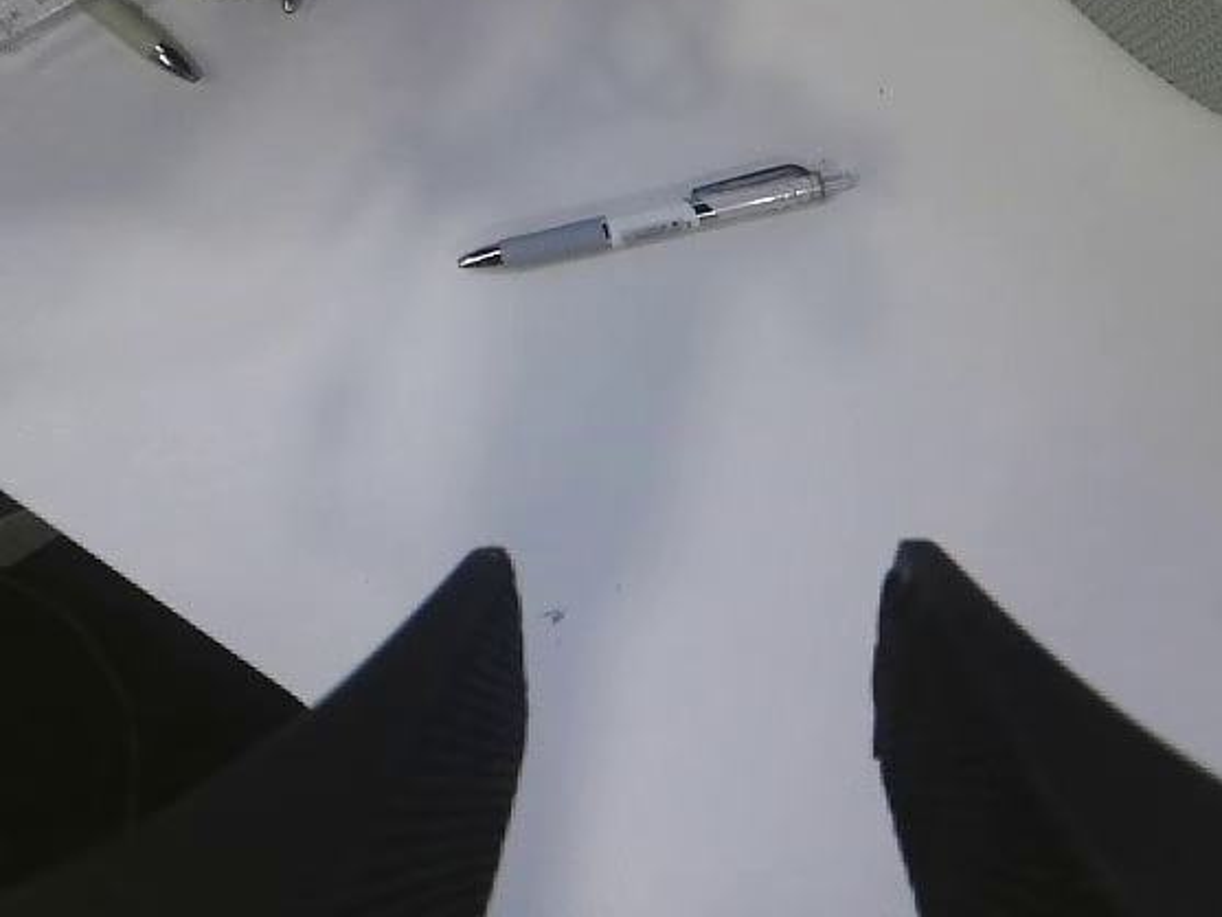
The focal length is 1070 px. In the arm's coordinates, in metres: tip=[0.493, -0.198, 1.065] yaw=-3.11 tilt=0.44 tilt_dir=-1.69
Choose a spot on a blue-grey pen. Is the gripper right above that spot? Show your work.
Blue-grey pen: pixel (786, 187)
Spot straight below the gripper: (629, 427)
Offset right in the picture ≈ 0.060 m
Offset up in the picture ≈ 0.088 m
Picture right, in the arm's axes = (cos(yaw), sin(yaw)) = (cos(-3.11), sin(-3.11)) = (-1.000, -0.032)
Picture up, in the arm's axes = (-sin(yaw), cos(yaw)) = (0.032, -1.000)
Move = offset right · picture right + offset up · picture up = 0.060 · (-1.000, -0.032) + 0.088 · (0.032, -1.000) = (-0.057, -0.090) m
Target = tip + move = (0.493, -0.198) + (-0.057, -0.090) = (0.436, -0.288) m
Distance to move = √((-0.057)² + (-0.090)²) = 0.107 m
Lined up (within 0.02 m)? 0.107 ≥ 0.02, so no
